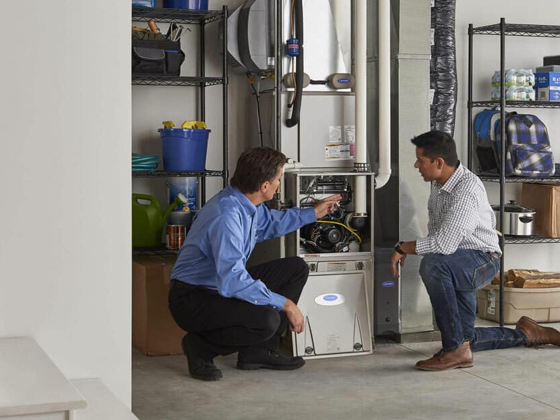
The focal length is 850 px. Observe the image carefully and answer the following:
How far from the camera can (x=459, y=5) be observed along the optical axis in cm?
646

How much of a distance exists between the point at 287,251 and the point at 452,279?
3.34ft

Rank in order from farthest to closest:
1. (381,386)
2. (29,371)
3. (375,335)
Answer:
(375,335)
(381,386)
(29,371)

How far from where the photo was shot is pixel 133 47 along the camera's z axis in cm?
513

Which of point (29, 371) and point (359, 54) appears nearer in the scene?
point (29, 371)

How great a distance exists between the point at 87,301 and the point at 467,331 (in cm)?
273

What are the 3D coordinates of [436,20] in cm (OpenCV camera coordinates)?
(107, -130, 584)

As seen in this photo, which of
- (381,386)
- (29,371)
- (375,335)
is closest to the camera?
(29,371)

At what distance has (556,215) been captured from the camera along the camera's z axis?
6.15 meters

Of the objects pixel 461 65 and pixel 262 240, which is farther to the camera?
pixel 461 65

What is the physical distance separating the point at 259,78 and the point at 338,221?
1.15 metres

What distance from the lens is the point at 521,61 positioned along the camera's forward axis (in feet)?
21.9

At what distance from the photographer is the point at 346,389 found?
4.44 metres

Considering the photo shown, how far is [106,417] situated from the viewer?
2.82 metres

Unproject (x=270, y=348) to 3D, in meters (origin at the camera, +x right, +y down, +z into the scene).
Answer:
(-0.05, 0.79, 4.88)

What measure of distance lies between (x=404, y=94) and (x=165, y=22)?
5.50 feet

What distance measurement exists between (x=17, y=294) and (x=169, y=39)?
8.93 ft

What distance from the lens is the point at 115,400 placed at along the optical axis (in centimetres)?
300

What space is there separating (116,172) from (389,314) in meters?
2.80

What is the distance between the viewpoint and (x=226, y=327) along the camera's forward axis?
4431 mm

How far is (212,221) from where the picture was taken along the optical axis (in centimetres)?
428

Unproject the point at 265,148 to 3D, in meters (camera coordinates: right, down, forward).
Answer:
(-0.08, -0.32, 4.46)
